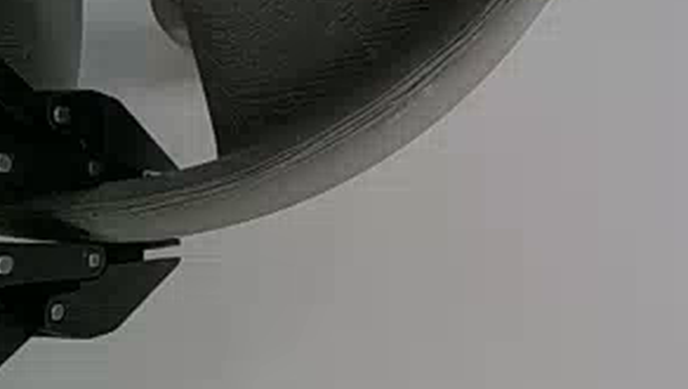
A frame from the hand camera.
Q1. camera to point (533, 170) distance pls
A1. I'd say 358 millimetres.

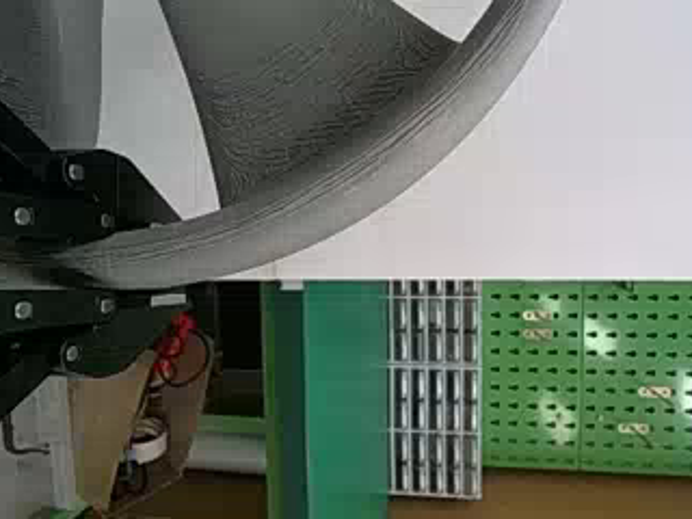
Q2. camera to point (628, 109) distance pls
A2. I'd say 356 millimetres.

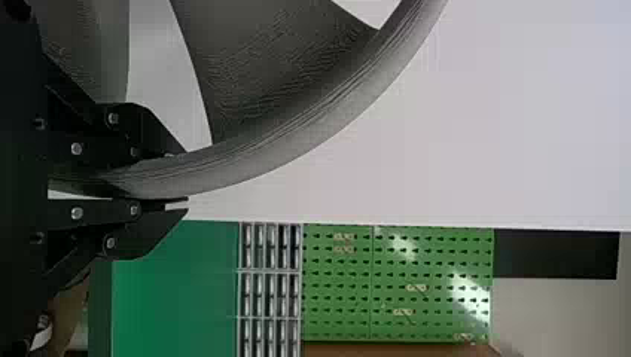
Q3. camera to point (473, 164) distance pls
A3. I'd say 391 millimetres.

